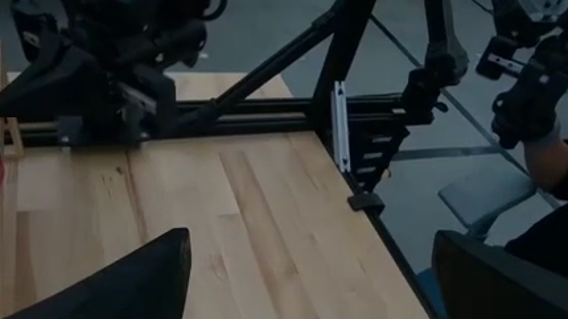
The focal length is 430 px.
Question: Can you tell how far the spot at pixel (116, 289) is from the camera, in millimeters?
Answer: Roughly 70 millimeters.

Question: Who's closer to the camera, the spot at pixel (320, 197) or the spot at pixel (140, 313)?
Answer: The spot at pixel (140, 313).

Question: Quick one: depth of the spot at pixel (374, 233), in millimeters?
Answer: Roughly 642 millimeters.

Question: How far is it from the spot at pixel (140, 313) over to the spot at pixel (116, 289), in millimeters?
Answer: Roughly 7 millimeters.

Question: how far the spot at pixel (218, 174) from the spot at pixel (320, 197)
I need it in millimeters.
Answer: Roughly 162 millimeters.

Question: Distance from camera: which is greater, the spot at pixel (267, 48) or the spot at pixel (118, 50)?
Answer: The spot at pixel (267, 48).

